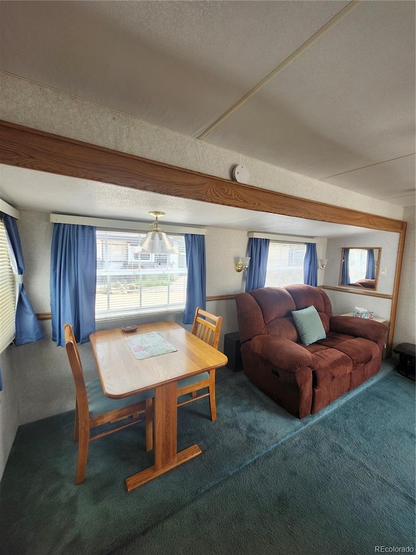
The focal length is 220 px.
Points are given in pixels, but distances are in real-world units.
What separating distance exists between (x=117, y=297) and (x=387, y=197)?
3.24m

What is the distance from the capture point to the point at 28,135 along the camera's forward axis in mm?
857

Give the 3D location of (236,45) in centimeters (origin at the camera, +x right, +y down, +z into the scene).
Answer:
(9, -73, 69)

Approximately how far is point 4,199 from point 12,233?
27cm

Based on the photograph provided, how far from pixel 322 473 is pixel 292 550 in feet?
1.81

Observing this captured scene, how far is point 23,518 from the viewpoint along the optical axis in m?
1.29

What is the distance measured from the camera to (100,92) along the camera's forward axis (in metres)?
0.89

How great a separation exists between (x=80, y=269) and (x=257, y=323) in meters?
2.01

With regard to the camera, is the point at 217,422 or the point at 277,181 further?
the point at 217,422

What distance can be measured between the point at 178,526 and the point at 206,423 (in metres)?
0.79

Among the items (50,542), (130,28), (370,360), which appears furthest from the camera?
(370,360)

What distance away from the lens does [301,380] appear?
202 centimetres

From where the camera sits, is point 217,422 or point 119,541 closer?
point 119,541

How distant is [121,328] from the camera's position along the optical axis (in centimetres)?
230

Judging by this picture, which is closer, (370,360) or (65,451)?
(65,451)

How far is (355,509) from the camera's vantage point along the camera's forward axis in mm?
1377

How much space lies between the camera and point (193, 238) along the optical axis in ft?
9.02

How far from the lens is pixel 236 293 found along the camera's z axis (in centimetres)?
325

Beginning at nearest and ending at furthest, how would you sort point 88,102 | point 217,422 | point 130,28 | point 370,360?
point 130,28
point 88,102
point 217,422
point 370,360

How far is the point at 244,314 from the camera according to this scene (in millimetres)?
2725

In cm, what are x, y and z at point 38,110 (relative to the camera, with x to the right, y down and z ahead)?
(-67, -66, 87)

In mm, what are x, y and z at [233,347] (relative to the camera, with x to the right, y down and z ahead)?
(330, 926, 2900)

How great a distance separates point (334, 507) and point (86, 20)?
257 cm
